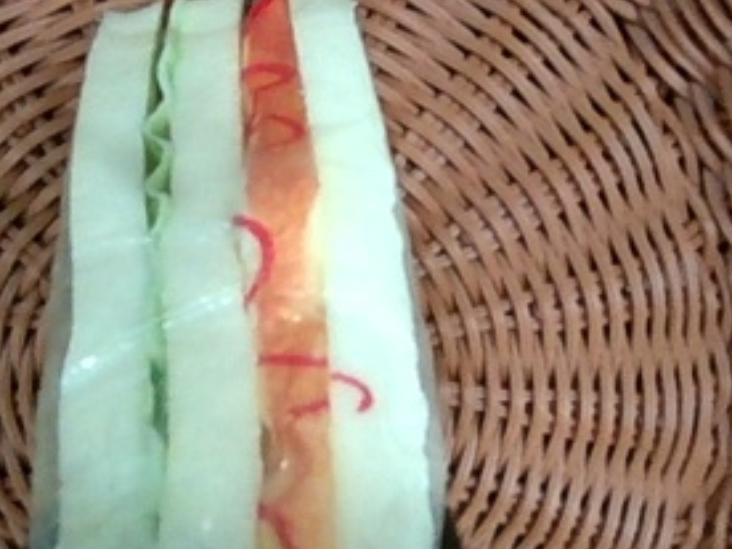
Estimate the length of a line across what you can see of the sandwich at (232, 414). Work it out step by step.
True size ≈ 5.2 cm
Edges: (41, 402), (438, 427)
Apparent size = sqrt((438 - 41)^2 + (427 - 402)^2) = 398 px
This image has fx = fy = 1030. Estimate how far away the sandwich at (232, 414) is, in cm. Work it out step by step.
Distance = focal length * true size / apparent size = 1030 * 5.2 / 398 = 13.5 cm
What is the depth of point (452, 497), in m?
0.21
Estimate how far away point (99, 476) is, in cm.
12.6
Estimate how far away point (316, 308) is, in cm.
13.6
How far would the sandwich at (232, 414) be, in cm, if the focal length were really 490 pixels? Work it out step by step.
Distance = focal length * true size / apparent size = 490 * 5.2 / 398 = 6.4 cm
